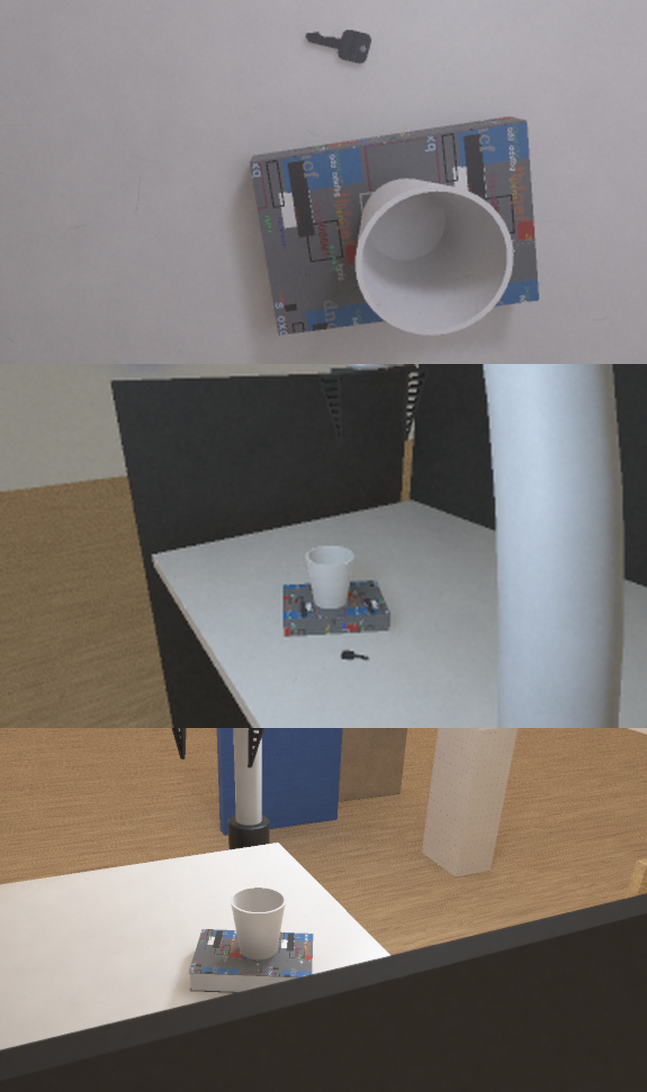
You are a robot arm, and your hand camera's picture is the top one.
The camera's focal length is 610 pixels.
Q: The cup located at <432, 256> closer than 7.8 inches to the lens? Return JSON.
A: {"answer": false}
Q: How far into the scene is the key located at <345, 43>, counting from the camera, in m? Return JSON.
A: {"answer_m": 0.401}
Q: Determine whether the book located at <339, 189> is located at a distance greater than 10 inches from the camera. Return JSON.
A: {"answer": true}
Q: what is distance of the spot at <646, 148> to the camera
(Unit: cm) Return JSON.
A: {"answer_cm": 42.6}
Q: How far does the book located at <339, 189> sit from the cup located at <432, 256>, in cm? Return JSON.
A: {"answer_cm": 7.2}
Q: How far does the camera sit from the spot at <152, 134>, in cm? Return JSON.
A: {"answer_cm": 40.9}
